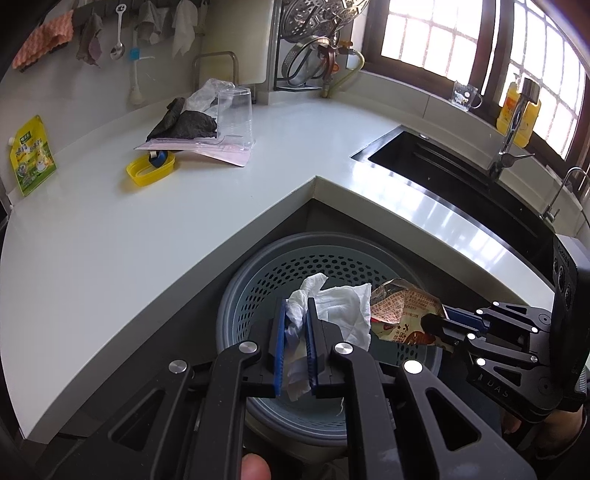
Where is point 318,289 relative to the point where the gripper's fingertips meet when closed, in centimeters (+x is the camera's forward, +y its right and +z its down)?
(1.0, 1.5, -0.8)

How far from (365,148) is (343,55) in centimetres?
53.0

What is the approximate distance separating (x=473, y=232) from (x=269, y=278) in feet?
1.008

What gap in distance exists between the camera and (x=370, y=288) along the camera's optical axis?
135mm

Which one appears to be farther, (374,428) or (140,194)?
(140,194)

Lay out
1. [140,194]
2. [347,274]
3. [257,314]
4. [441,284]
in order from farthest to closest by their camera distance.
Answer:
[347,274]
[257,314]
[441,284]
[140,194]

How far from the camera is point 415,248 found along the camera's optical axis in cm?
26.0

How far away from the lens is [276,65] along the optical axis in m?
0.477

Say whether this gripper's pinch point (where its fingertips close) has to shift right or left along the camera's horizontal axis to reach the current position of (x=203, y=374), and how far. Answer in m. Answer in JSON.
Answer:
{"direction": "left", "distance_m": 0.034}

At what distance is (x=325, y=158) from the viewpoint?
0.328 m

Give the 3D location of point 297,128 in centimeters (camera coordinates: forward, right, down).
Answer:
(41.8, 0.3, -24.3)

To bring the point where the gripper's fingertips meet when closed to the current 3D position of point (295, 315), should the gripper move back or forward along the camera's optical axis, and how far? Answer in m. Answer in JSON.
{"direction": "back", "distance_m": 0.019}

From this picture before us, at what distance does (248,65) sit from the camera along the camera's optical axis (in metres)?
0.415

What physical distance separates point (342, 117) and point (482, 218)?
0.529m

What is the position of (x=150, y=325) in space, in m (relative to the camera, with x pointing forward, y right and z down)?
(0.155, -0.123, 0.066)

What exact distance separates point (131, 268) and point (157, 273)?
0.032 meters

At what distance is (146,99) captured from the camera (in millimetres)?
448

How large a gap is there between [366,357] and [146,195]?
28.5cm

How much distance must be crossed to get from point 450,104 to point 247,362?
0.846m

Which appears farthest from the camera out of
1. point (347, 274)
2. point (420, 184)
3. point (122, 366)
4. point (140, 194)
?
point (420, 184)

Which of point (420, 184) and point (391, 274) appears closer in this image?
point (391, 274)

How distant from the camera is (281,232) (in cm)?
29.5

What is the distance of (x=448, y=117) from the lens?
52.7 centimetres

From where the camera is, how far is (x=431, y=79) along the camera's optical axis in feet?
1.836

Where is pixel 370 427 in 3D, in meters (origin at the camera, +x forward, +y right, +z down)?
(0.043, 0.019, 0.046)

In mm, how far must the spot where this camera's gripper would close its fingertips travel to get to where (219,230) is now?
115
